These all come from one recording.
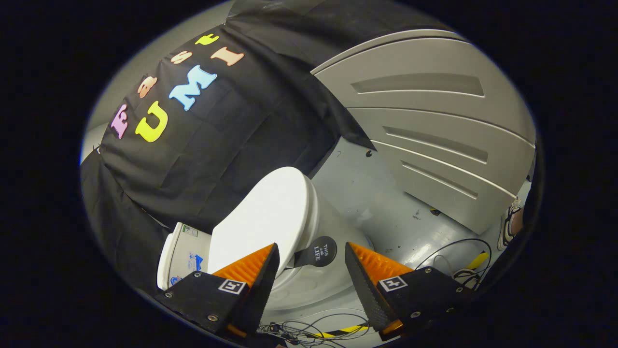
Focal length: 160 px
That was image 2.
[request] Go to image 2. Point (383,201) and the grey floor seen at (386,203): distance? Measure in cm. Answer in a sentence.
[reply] The real-world distance between point (383,201) and the grey floor seen at (386,203) is approximately 2.0 cm.
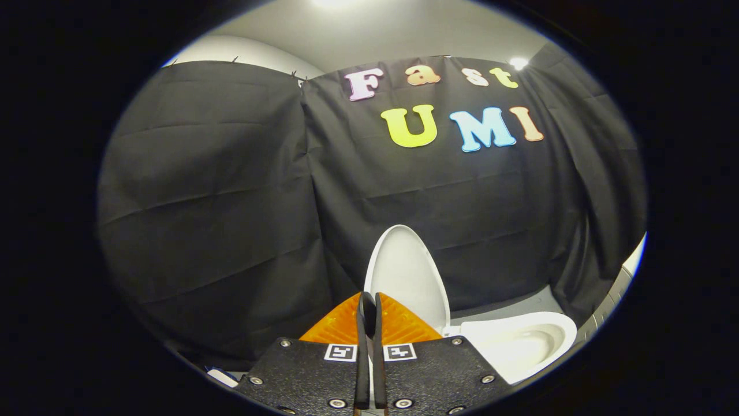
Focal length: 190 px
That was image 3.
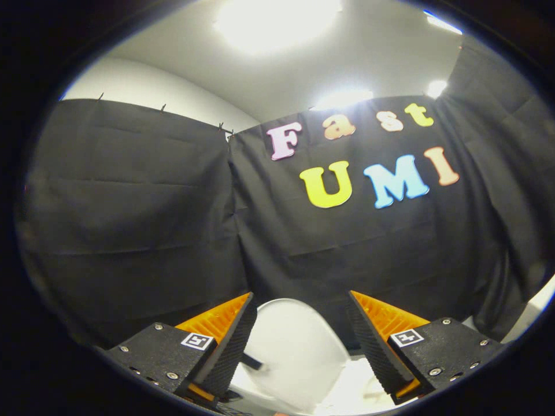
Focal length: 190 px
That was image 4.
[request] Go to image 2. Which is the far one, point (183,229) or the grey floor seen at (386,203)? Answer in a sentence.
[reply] Of point (183,229) and the grey floor seen at (386,203), the one with the larger depth is the grey floor seen at (386,203).
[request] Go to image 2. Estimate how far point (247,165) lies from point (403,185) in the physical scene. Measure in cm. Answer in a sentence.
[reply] Point (403,185) and point (247,165) sit about 97.2 cm from each other.
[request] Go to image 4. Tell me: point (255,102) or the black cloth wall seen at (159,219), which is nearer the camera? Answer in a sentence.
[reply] Point (255,102) and the black cloth wall seen at (159,219) differ in depth, and the closer of them is the black cloth wall seen at (159,219).
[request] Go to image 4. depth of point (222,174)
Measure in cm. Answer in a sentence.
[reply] Looking through the camera, point (222,174) is about 141.0 cm away.
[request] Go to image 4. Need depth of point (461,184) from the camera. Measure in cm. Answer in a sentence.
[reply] Point (461,184) sits 82.1 cm from the camera.
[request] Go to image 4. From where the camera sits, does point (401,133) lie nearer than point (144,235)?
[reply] No
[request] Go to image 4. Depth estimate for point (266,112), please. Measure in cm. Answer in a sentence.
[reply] Point (266,112) appears at a camera distance of 328.8 cm.
